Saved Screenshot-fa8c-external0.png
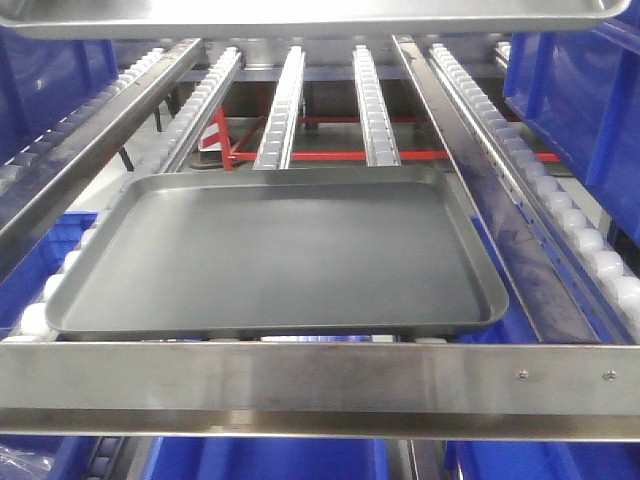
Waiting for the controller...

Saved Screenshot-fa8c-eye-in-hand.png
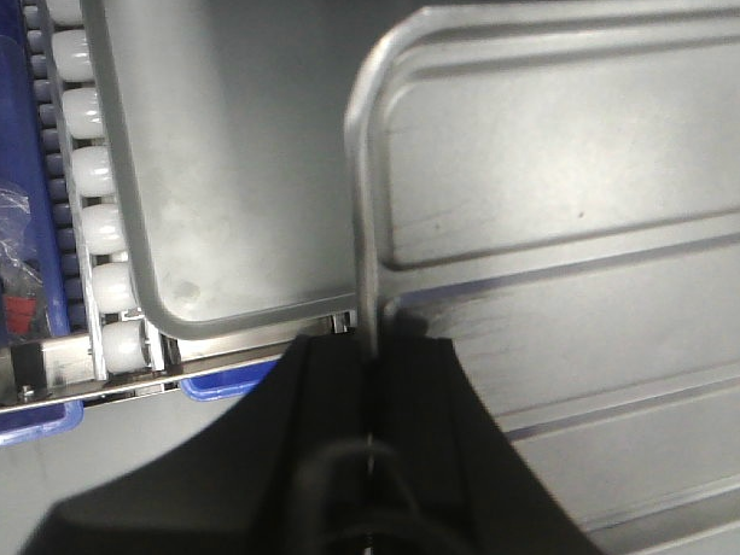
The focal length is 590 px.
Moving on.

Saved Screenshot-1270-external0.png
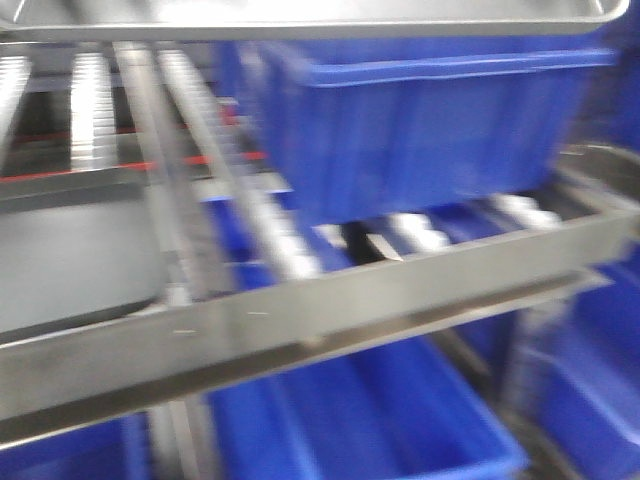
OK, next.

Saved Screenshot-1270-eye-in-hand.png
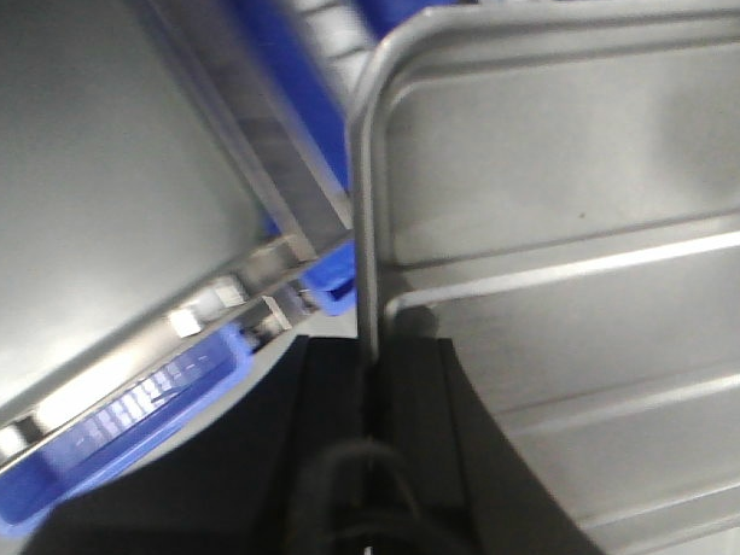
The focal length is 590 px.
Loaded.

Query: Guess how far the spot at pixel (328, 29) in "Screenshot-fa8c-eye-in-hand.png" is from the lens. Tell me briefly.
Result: 37.5 centimeters or so.
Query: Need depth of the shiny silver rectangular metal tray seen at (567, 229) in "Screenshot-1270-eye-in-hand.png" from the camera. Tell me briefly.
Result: Maybe 13.8 centimeters.
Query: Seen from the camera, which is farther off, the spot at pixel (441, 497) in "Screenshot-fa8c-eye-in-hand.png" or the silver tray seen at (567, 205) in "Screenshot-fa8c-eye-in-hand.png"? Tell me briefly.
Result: That's the silver tray seen at (567, 205) in "Screenshot-fa8c-eye-in-hand.png".
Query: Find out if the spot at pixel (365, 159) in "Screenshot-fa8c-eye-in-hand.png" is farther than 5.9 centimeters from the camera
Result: Yes.
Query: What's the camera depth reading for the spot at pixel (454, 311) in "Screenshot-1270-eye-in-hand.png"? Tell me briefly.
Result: Somewhere near 13.3 centimeters.
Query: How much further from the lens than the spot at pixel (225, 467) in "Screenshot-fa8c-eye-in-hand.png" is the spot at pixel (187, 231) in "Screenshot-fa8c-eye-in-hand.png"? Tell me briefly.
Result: That's about 28.4 centimeters.
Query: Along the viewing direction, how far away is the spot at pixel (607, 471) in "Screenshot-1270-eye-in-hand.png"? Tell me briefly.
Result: The spot at pixel (607, 471) in "Screenshot-1270-eye-in-hand.png" sits about 16.5 centimeters away.
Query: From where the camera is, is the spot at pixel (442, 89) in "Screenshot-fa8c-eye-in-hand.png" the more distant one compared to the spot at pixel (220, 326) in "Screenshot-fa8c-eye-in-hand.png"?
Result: No.
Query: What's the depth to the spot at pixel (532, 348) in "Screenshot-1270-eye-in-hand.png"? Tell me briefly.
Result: It's 14.6 centimeters away.
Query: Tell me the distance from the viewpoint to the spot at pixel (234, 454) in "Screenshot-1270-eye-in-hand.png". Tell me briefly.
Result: I'd say 7.3 centimeters.
